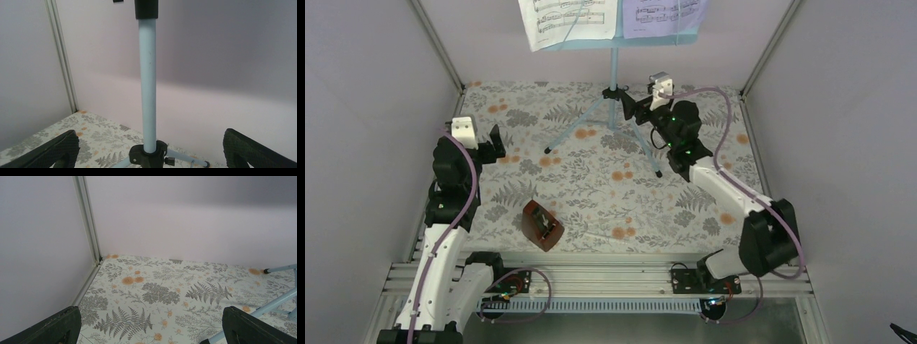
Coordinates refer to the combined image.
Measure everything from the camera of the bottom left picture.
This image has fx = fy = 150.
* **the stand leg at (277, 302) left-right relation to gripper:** right
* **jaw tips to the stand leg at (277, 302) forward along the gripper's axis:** 170 millimetres
